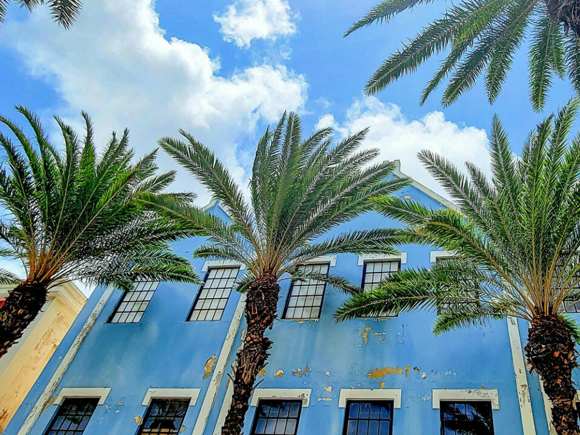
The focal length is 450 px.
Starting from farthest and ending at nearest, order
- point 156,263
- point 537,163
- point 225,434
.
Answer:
point 156,263 > point 225,434 > point 537,163

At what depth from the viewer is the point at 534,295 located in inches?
359

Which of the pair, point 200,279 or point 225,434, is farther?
point 200,279

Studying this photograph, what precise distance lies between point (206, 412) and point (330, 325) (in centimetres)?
387

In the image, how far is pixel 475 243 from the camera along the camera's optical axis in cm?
917

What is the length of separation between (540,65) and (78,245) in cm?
1342

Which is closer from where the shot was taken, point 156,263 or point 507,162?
point 507,162

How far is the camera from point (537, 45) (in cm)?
1025

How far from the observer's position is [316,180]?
12706mm

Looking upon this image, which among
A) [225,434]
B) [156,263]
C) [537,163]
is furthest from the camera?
[156,263]

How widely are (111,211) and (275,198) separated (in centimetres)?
448

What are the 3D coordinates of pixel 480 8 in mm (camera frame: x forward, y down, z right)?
(9217, -4822, 4407)

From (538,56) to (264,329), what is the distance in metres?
10.0

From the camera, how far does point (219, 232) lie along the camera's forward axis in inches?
498

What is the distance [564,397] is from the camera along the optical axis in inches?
328

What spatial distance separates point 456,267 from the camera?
10.2m

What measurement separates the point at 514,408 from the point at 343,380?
4364 millimetres

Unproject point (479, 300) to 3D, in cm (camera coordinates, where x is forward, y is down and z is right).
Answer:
(986, 189, 439)

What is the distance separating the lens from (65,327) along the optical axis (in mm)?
18442

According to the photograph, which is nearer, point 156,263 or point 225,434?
point 225,434

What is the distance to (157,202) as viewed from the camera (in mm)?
12059

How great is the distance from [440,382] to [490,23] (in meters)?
9.09

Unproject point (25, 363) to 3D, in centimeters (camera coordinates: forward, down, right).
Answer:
(1669, 446, -805)
